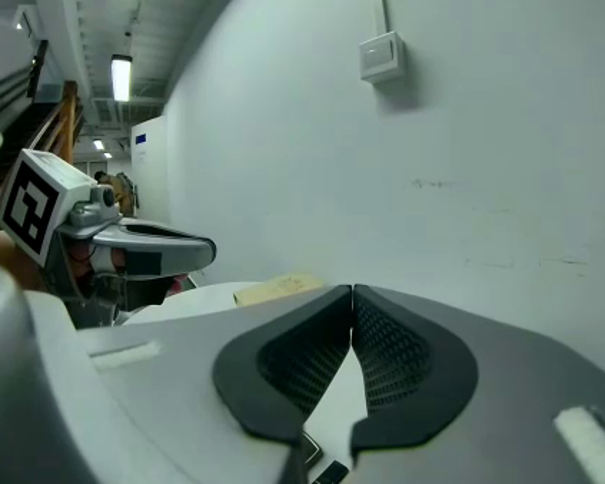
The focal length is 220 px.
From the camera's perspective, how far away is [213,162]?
1127 millimetres

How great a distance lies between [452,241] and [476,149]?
17.7 centimetres

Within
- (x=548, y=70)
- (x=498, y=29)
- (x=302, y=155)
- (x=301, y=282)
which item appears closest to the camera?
(x=548, y=70)

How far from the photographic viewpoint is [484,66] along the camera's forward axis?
0.641 feet

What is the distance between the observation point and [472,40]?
0.188 meters

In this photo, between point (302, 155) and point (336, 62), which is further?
point (302, 155)

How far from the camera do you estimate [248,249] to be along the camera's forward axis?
3.293 ft

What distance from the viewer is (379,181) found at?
425mm

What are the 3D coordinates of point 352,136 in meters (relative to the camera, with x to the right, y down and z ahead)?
(0.108, -0.237, 0.442)

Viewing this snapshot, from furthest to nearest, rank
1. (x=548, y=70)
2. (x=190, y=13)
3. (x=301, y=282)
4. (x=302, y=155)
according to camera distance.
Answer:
(x=190, y=13) → (x=301, y=282) → (x=302, y=155) → (x=548, y=70)

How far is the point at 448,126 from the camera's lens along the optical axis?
283mm

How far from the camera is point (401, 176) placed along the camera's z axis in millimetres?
385

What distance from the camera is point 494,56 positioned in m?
0.176

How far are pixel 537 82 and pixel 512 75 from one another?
0.043 meters

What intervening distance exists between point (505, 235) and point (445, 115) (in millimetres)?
244

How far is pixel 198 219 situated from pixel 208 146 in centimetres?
58.7

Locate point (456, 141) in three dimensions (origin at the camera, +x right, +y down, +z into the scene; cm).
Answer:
(26.4, -16.6, 28.1)

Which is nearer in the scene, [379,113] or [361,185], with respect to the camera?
[379,113]

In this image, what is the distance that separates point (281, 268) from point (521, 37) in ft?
2.977

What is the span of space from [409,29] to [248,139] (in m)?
0.684

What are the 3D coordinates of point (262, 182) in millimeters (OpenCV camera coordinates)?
(-151, -209, 780)

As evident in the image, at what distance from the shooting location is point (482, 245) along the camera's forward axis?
0.996ft

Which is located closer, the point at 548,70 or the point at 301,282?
the point at 548,70
